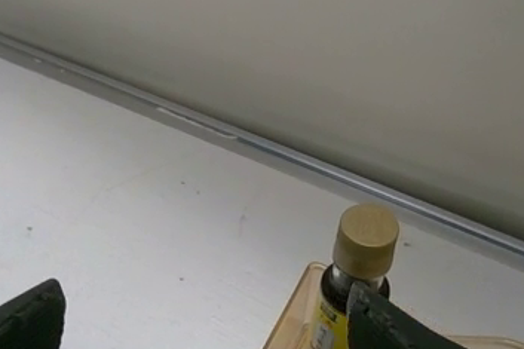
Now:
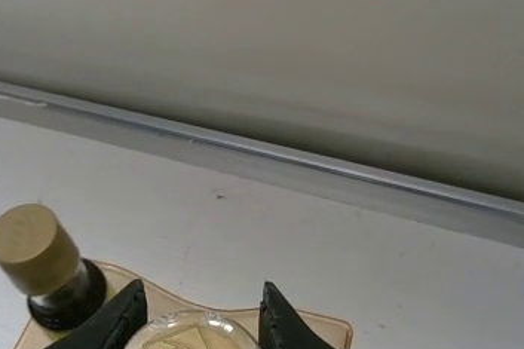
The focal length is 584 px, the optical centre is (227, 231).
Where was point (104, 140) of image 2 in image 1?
[297, 177]
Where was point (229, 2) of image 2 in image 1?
[457, 82]
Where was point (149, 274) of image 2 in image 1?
hidden
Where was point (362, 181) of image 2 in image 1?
out of view
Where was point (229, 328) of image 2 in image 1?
moved
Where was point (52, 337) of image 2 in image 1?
[341, 320]
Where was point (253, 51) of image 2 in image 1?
[460, 126]
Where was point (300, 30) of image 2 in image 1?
[514, 116]
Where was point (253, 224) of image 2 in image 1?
[437, 273]
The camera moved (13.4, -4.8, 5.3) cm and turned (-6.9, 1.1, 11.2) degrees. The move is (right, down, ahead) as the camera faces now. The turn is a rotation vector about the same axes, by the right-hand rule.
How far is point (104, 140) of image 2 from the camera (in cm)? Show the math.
In image 1: (297, 177)
Lens distortion: small
Without the rotation = (297, 177) rotated by (6.9, -1.1, -11.2) degrees = (268, 94)
Shift in x = 268 - 104 = 164 px
Pixels from centre = 268 - 227 = 41 px
Depth = (focal length × move right - pixels from centre × move ahead) / shift = (584 × 13.4 - 41 × 5.3) / 164 = (7825.6 - 217.3) / 164 = 7608.3 / 164 = 46.4 cm
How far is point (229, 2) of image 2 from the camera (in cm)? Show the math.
In image 1: (457, 82)
Lens distortion: small
Without the rotation = (457, 82) rotated by (6.9, -1.1, -11.2) degrees = (413, -37)
Shift in x = 413 - 229 = 184 px
Pixels from centre = 413 - 227 = 186 px
Depth = (focal length × move right - pixels from centre × move ahead) / shift = (584 × 13.4 - 186 × 5.3) / 184 = (7825.6 - 985.8) / 184 = 6839.8 / 184 = 37.2 cm
